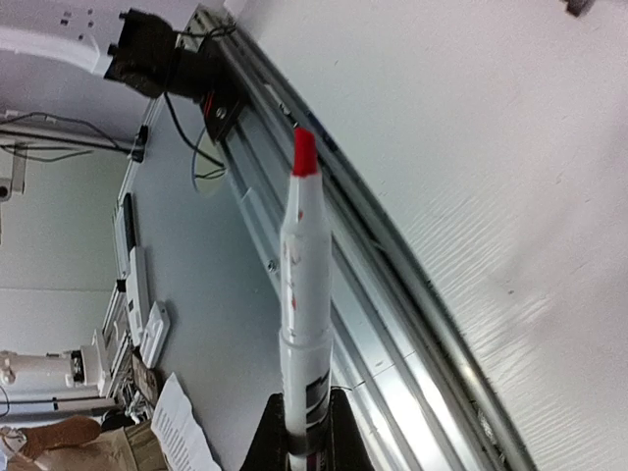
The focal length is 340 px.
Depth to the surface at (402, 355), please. ~0.204 metres.
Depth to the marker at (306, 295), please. ~0.057 metres.
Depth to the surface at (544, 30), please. ~0.147 metres.
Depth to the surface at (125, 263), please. ~0.638 metres.
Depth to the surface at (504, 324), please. ~0.167 metres.
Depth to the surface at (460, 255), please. ~0.191 metres.
